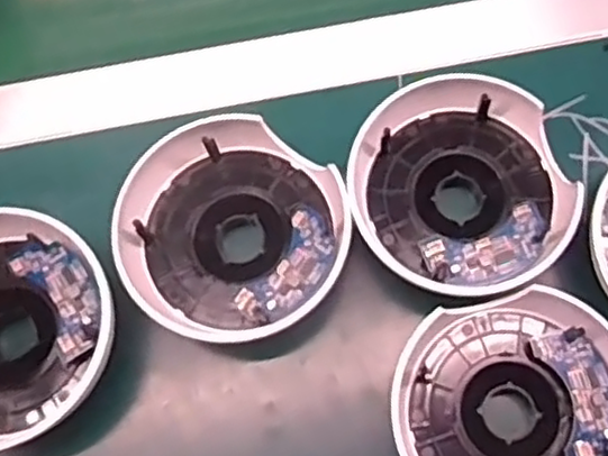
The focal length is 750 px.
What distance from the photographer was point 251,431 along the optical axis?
38.4cm

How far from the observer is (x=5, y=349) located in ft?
1.305

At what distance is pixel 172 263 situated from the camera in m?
0.397

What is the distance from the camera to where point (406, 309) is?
39.8 centimetres

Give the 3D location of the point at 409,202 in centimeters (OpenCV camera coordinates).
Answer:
(5.7, -1.4, 39.9)

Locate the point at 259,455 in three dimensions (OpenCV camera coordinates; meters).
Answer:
(-0.023, 0.116, 0.383)

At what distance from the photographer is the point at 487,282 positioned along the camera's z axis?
1.228 feet

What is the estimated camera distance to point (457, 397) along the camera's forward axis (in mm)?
367

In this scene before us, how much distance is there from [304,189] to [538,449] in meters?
0.179

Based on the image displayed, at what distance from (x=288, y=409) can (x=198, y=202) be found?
12.0 centimetres

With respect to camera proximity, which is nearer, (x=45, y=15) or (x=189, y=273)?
(x=189, y=273)

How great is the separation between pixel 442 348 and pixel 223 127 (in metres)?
0.163

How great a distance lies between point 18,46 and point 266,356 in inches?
10.27

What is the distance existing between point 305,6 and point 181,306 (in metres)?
0.216

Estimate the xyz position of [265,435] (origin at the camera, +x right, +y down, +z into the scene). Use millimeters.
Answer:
(-19, 106, 382)

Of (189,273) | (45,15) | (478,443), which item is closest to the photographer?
(478,443)

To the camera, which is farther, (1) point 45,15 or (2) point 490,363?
(1) point 45,15

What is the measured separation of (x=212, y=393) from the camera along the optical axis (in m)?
0.391

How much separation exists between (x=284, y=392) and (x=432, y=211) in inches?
4.85

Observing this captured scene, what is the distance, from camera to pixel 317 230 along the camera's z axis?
39.0 cm

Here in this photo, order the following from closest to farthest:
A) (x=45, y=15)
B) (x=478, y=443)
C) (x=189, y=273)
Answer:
(x=478, y=443)
(x=189, y=273)
(x=45, y=15)

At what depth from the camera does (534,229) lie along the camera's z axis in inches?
15.02

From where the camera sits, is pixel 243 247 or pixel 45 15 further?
pixel 45 15
